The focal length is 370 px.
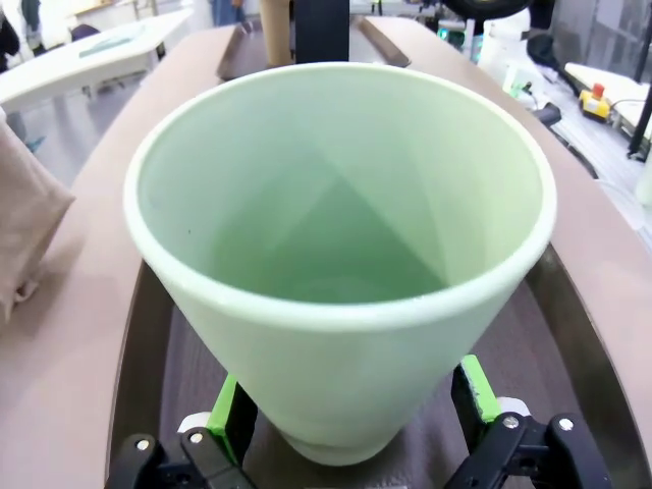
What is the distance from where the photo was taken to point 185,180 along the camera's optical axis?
0.300 feet

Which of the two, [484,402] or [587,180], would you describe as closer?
[484,402]

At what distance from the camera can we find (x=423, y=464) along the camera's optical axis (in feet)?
0.546

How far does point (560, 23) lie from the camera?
2.738 metres

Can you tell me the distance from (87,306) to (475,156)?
276 mm

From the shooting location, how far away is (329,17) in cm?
16.7

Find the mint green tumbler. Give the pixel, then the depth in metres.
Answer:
(336,234), 0.135 metres

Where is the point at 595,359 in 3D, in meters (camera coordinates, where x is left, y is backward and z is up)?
(-0.166, -0.179, -0.067)

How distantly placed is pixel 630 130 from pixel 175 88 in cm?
110.6

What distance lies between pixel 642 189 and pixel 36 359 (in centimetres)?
93.6

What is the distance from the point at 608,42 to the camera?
8.133 ft

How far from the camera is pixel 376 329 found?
49mm

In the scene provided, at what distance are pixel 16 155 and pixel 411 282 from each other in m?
0.294

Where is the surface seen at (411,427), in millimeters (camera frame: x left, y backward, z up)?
(-46, -181, -95)

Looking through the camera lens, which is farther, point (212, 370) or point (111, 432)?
point (212, 370)

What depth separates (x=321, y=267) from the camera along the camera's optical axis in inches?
5.64

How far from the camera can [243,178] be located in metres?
0.110

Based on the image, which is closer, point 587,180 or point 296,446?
point 296,446
